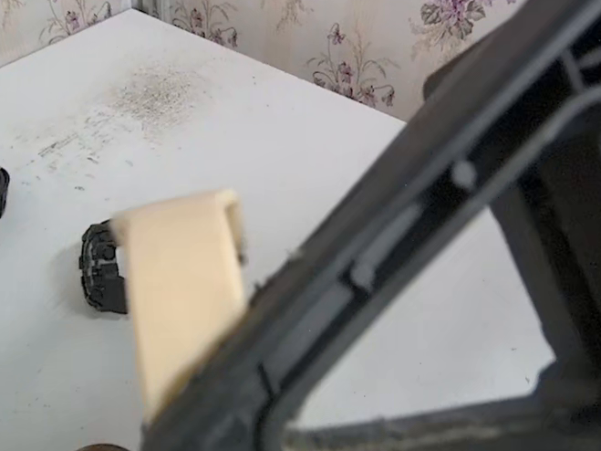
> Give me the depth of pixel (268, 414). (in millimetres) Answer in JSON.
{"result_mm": 67}
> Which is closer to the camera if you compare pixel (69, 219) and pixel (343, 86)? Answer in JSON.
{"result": "pixel (69, 219)"}
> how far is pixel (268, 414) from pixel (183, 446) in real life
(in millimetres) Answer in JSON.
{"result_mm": 9}
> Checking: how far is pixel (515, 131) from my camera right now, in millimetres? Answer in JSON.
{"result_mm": 69}
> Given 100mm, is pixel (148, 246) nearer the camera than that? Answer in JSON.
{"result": true}
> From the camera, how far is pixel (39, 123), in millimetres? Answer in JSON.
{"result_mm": 595}
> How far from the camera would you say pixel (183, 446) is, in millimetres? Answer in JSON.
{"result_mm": 66}
